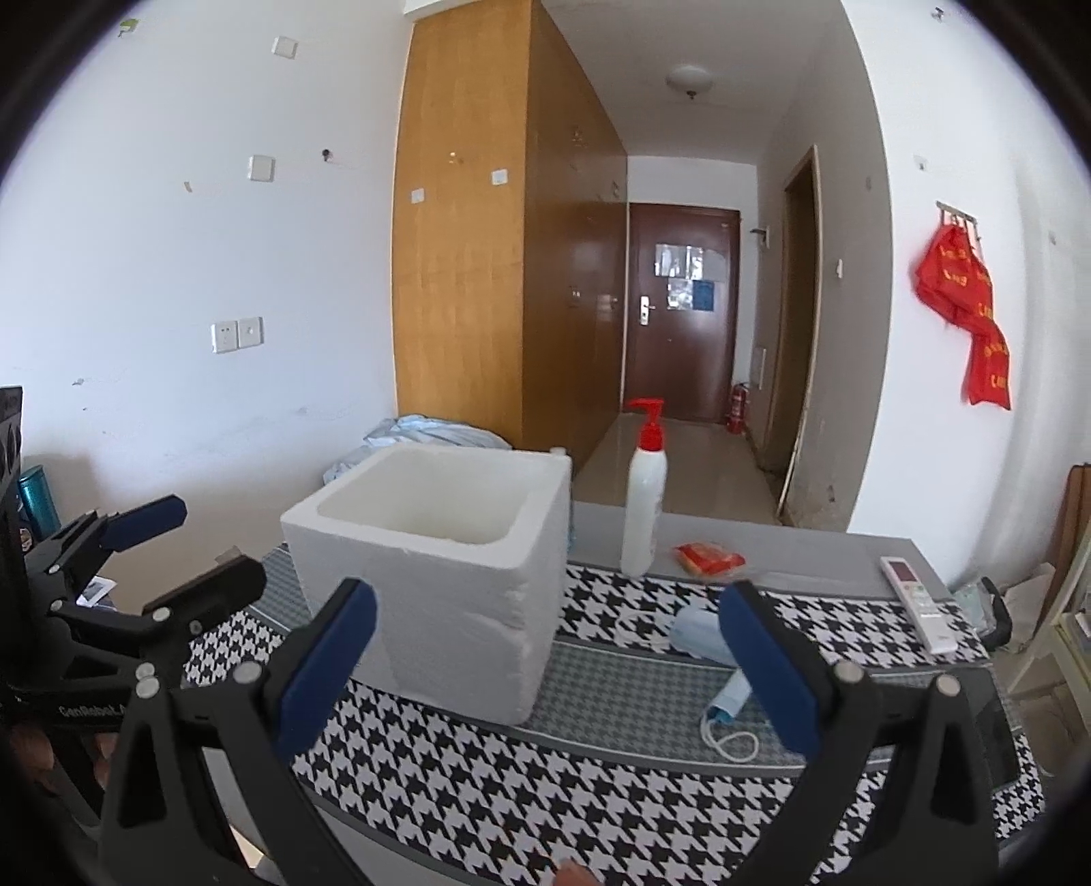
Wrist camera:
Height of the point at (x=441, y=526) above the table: 8.5 cm
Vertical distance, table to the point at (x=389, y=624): 9.7 cm
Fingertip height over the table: 20.8 cm
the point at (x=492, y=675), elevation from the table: 6.7 cm
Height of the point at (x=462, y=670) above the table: 6.5 cm
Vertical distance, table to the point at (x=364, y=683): 0.0 cm
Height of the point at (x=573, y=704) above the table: 0.0 cm
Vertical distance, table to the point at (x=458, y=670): 6.4 cm
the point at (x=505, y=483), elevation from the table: 13.7 cm
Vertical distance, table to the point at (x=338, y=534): 16.2 cm
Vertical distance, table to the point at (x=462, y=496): 12.0 cm
